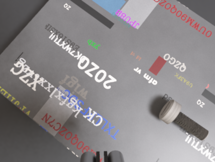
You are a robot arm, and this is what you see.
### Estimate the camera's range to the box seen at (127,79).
17.1cm from the camera.

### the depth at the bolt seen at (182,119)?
That's 15.4cm.

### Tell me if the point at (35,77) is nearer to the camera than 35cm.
Yes.

